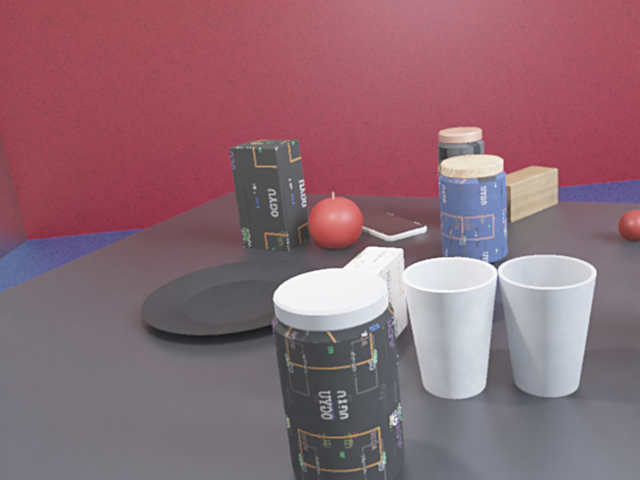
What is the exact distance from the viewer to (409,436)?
52.7cm

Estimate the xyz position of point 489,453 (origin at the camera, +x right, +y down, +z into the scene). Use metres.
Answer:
(0.129, 0.163, 0.496)

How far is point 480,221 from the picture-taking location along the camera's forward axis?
83.9cm

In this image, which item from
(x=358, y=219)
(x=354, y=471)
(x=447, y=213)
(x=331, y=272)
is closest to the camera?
(x=354, y=471)

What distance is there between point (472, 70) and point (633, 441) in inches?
144.09

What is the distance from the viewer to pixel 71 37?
385.3cm

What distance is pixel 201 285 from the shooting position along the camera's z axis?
2.902ft

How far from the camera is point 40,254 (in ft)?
12.785

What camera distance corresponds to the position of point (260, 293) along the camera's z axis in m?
0.844

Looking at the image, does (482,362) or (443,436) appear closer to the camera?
(443,436)

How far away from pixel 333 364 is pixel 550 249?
56.6 cm

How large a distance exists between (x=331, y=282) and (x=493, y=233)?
17.29 inches

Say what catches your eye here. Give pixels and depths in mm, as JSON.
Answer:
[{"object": "plate", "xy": [221, 297], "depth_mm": 845}, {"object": "jar", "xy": [473, 208], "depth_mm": 835}]

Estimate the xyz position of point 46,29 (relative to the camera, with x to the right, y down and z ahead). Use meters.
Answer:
(-1.616, -1.244, 3.840)

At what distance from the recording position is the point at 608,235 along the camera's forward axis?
925mm

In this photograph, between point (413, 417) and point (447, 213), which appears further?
point (447, 213)

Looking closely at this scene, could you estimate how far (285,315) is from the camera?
0.436 metres

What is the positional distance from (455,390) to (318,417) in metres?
0.173
